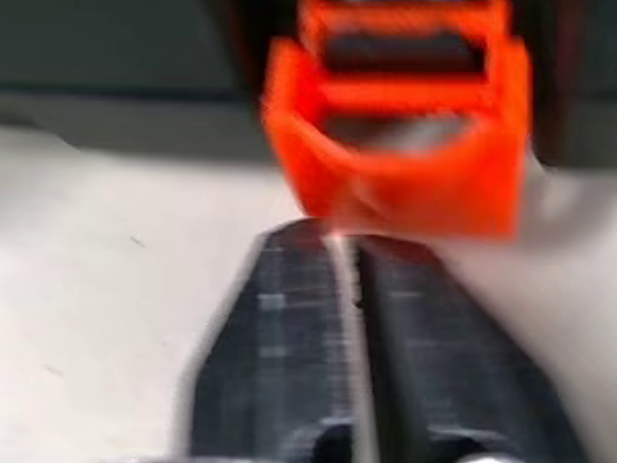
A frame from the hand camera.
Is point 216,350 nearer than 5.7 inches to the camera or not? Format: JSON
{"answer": true}
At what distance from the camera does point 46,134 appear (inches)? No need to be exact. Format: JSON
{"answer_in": 5}
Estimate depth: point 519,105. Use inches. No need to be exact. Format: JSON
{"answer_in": 3}
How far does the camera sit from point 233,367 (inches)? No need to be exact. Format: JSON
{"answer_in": 3}
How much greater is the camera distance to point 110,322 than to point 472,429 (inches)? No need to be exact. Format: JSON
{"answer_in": 2}
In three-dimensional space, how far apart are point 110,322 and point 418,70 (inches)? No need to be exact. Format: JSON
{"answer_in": 2}
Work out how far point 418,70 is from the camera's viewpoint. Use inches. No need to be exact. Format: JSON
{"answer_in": 4}
